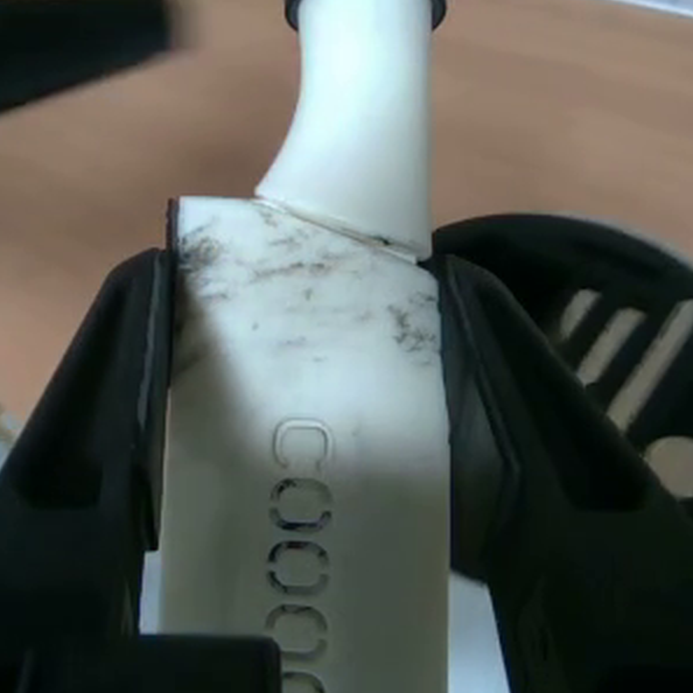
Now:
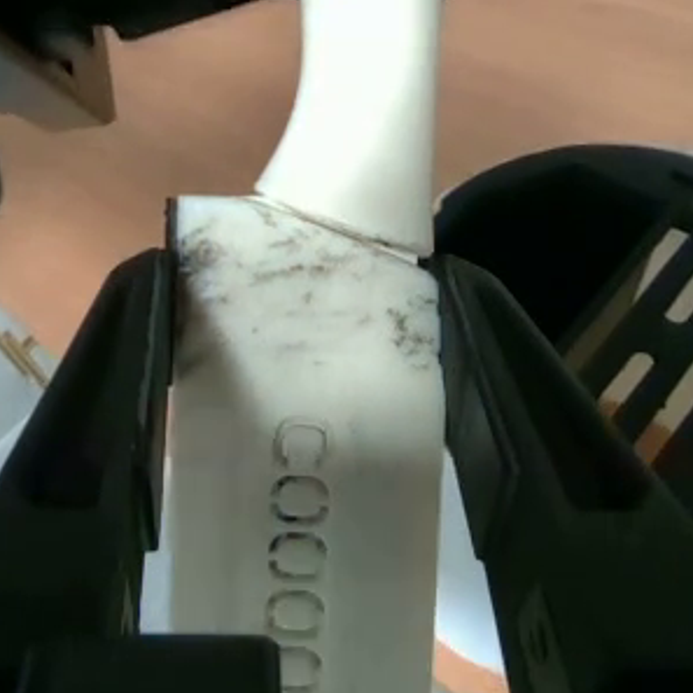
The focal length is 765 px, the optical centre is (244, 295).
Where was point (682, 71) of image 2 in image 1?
[616, 120]
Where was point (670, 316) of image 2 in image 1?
[580, 377]
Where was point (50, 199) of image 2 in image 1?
[13, 263]
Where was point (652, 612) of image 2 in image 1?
on the gripper
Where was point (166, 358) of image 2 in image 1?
on the gripper
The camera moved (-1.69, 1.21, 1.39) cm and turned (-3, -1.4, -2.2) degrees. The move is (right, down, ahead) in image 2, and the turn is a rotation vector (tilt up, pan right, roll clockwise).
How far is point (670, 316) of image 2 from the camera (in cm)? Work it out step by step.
In image 1: (580, 377)
Lens distortion: small
Without the rotation = (580, 377) rotated by (3, 1.4, 2.2) degrees = (598, 351)
Disparity in x = 598 - 670 = -72 px
Pixels from centre = 598 - 244 = 354 px
Depth = (focal length · move right - pixels from centre · move ahead) / disparity = (765 · (-1.69) - 354 · 1.39) / (-72) = (-1292.85 - 492.06) / (-72) = -1784.91 / (-72) = 24.8 cm
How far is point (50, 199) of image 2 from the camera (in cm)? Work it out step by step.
In image 1: (13, 263)
Lens distortion: small
Without the rotation = (13, 263) rotated by (3, 1.4, 2.2) degrees = (35, 215)
Disparity in y = 215 - 199 = 16 px
Pixels from centre = 215 - 295 = -80 px
Depth = (focal length · move down - pixels from centre · move ahead) / disparity = (765 · 1.21 - (-80) · 1.39) / 16 = (925.65 - (-111.2)) / 16 = 1036.85 / 16 = 64.8 cm
